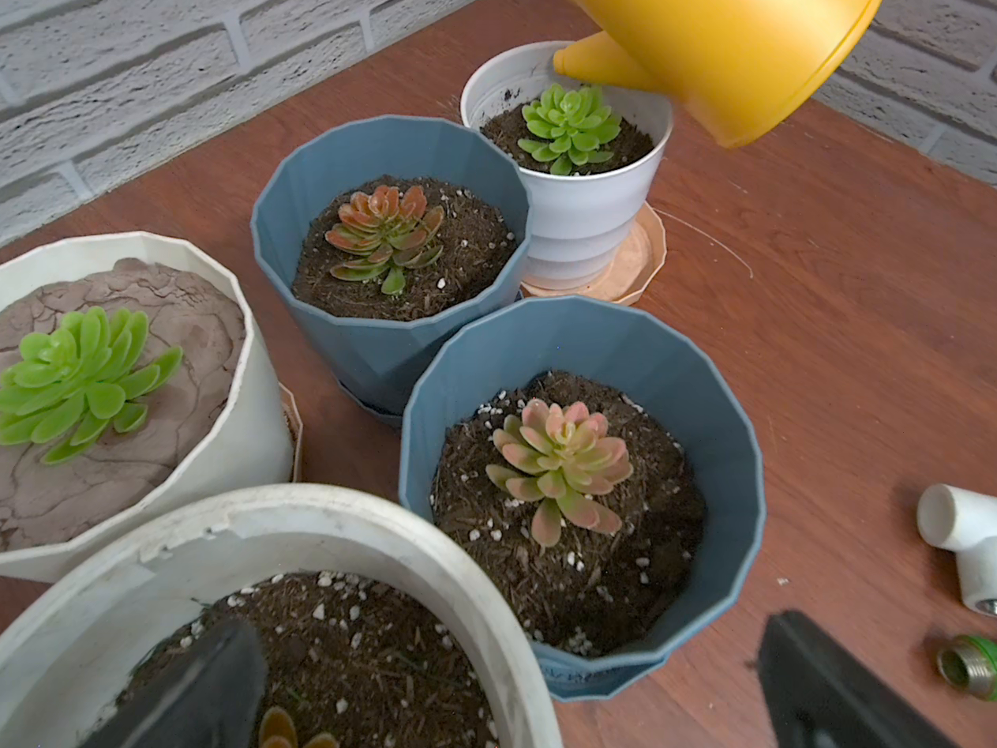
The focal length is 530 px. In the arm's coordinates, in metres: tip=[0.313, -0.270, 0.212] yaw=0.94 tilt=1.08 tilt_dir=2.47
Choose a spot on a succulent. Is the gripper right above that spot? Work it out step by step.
Succulent: at (76, 387)
Where the gripper would land: (500, 667)
Offset right in the image ≈ -0.166 m
Offset up in the image ≈ 0.090 m
Image right, in the arm's axes = (cos(yaw), sin(yaw)) = (cos(0.94), sin(0.94)) = (0.590, 0.808)
Image up, in the arm's axes = (-sin(yaw), cos(yaw)) = (-0.808, 0.590)
Move = offset right × image right + offset up × image up = -0.166 × (0.590, 0.808) + 0.090 × (-0.808, 0.590) = (-0.171, -0.081) m
New position = tip + move = (0.313, -0.270) + (-0.171, -0.081) = (0.142, -0.351) m
Distance to move = √((-0.171)² + (-0.081)²) = 0.189 m
Lined up (within 0.02 m)? 0.189 ≥ 0.02, so no
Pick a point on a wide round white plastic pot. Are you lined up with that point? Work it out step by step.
Wide round white plastic pot: at (39, 689)
Where the gripper would land: (500, 667)
Offset right in the image ≈ -0.132 m
Offset up in the image ≈ -0.005 m
Image right, in the arm's axes = (cos(yaw), sin(yaw)) = (cos(0.94), sin(0.94)) = (0.590, 0.808)
Image up, in the arm's axes = (-sin(yaw), cos(yaw)) = (-0.808, 0.590)
Move = offset right × image right + offset up × image up = -0.132 × (0.590, 0.808) + (-0.005) × (-0.808, 0.590) = (-0.074, -0.110) m
New position = tip + move = (0.313, -0.270) + (-0.074, -0.110) = (0.239, -0.380) m
Distance to move = √((-0.074)² + (-0.110)²) = 0.133 m
Lined up (within 0.02 m)? 0.133 ≥ 0.02, so no
